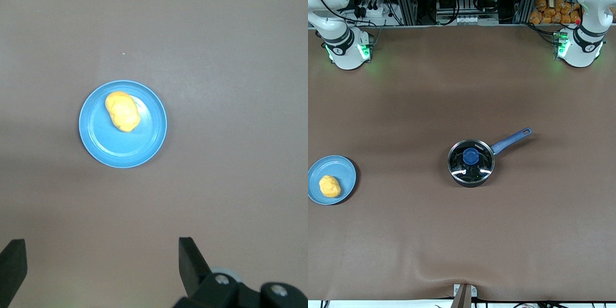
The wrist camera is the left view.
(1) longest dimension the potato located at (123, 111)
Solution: Roughly 92 mm.
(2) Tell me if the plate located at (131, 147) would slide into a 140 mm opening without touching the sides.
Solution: No
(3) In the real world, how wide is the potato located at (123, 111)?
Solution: Probably around 62 mm.
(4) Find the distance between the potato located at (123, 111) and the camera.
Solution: I'd say 547 mm.
